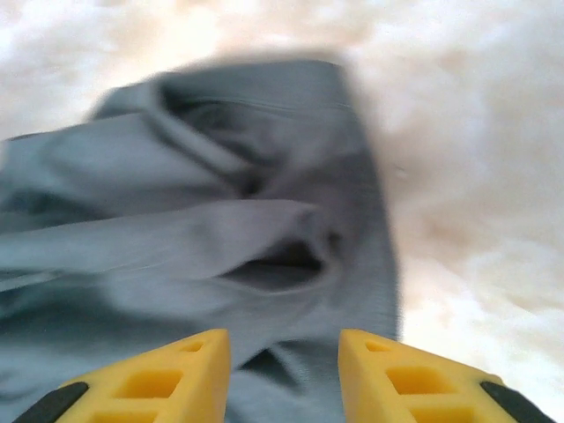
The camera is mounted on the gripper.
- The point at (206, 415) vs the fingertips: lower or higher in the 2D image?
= lower
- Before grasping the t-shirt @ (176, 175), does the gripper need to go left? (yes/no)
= yes
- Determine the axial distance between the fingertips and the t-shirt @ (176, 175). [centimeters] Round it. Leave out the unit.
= 10
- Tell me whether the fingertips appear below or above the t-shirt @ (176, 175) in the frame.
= below
